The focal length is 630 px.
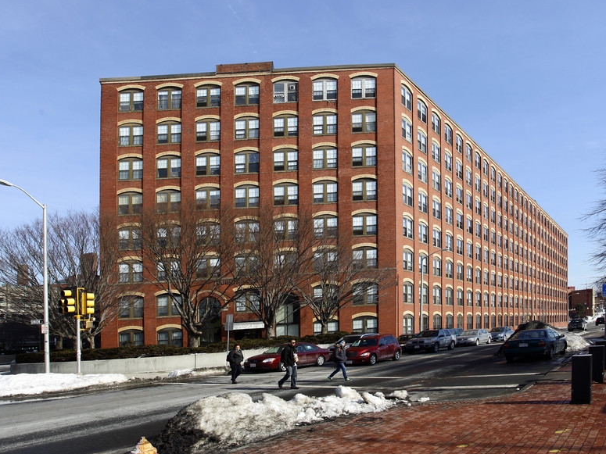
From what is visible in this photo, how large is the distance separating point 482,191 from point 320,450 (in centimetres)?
7312

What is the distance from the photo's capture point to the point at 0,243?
42205mm

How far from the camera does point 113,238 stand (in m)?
41.4

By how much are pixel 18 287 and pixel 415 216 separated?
106 ft

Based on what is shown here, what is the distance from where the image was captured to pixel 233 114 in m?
55.2

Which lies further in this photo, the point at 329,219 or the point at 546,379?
the point at 329,219

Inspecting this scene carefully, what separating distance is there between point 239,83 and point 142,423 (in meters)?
44.8

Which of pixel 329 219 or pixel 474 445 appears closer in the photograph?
pixel 474 445

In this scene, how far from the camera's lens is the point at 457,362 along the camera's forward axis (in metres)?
27.9

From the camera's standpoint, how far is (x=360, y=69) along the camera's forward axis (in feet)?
176

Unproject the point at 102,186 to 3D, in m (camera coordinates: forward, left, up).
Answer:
(56.22, 17.57, 3.60)

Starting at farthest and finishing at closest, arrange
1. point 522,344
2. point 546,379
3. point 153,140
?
point 153,140
point 522,344
point 546,379

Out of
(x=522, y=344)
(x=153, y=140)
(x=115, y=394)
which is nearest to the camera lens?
(x=115, y=394)

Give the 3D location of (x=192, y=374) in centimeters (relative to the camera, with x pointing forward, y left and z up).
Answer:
(2831, 485, -651)

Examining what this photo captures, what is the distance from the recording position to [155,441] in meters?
11.2

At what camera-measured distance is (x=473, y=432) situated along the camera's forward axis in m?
10.1

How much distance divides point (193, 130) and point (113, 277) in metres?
18.3

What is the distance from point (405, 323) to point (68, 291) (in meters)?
33.6

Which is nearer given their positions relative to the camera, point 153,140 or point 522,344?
point 522,344

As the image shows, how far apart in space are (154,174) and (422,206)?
24.4 m

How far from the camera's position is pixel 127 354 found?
103 feet

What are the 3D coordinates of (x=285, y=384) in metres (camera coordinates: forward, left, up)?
(21.21, 0.59, -5.25)

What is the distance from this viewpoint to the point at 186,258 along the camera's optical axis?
37850mm
